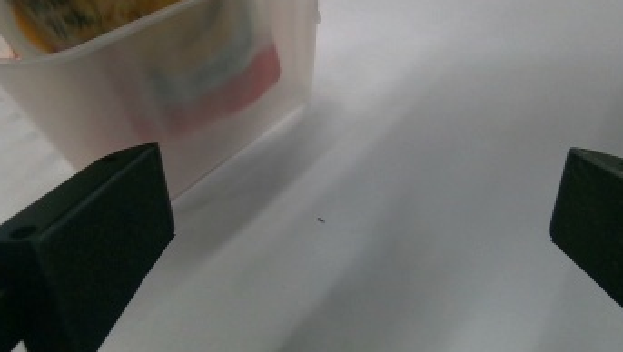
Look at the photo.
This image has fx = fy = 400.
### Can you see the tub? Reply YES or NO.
YES

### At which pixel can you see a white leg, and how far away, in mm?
The camera can't see the white leg from here.

